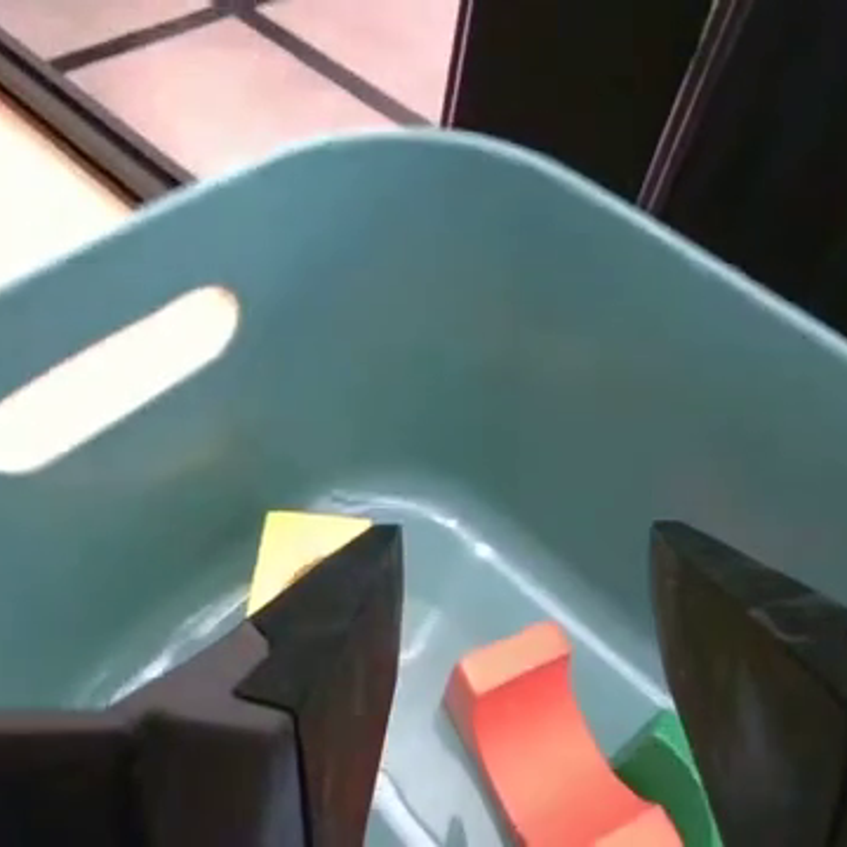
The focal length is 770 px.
Prompt: Assuming grippers parked at each side edge of the image and the closer one picks things up, will the left gripper pick up the red arch block seen at column 568, row 803?
Response: no

Prompt: If a spotlight sweeping sideways lit the green block seen at column 650, row 763 first and then the yellow block seen at column 307, row 537, which way was it moving, left or right?
Response: left

Prompt: Suppose wrapping paper unrolled sideways across the frame reached the yellow block seen at column 307, row 537 first and the red arch block seen at column 568, row 803 second. Which edge, left or right, did it start at?
Response: left

Prompt: If fog creeps into the image from the top edge, which of the red arch block seen at column 568, row 803 or the yellow block seen at column 307, row 537 is swallowed first?
Response: the yellow block

